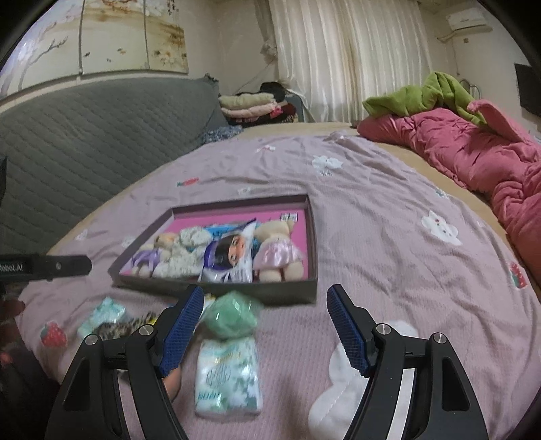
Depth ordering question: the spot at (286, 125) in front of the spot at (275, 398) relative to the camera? no
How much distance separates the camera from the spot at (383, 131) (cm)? 80
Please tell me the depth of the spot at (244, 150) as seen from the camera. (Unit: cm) 81
